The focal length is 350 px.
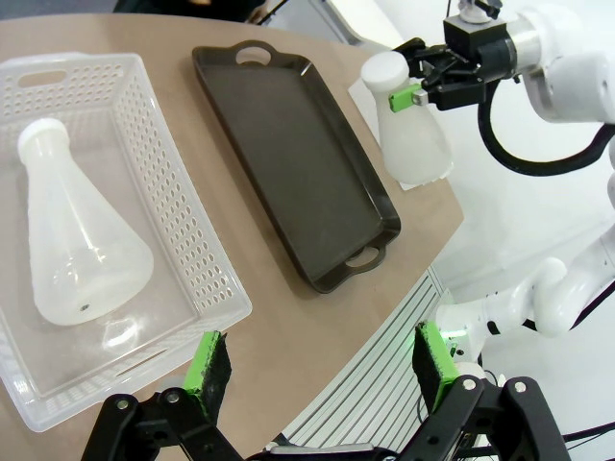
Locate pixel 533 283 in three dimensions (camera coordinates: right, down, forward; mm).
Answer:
(596, 127, 776)

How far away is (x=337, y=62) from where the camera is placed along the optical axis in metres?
0.769

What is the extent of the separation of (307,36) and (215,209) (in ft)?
1.828

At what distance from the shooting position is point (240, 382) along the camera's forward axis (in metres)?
0.343

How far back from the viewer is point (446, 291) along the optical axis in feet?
3.426

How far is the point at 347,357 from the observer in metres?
0.466

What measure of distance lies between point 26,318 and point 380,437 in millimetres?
686

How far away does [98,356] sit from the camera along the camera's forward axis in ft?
0.836

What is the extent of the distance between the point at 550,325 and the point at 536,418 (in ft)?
2.620

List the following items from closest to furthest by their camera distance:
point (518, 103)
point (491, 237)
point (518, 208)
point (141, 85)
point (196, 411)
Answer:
point (196, 411)
point (141, 85)
point (518, 103)
point (518, 208)
point (491, 237)

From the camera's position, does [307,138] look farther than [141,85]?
Yes

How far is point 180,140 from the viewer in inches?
15.46

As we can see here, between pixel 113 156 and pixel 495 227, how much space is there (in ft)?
5.382

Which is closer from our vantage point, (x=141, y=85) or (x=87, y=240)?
(x=87, y=240)

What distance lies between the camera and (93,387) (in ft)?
0.693

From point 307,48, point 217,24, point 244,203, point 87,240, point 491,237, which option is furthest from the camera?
point 491,237

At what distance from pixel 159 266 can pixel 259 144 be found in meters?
0.240

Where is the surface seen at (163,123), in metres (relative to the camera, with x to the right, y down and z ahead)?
(-0.135, -0.106, 0.297)

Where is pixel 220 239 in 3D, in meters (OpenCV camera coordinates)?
(-0.099, 0.005, 0.389)

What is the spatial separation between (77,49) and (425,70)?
0.429 m

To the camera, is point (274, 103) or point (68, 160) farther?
point (274, 103)

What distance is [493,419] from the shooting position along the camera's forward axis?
0.294 ft

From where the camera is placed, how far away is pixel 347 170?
0.617 meters
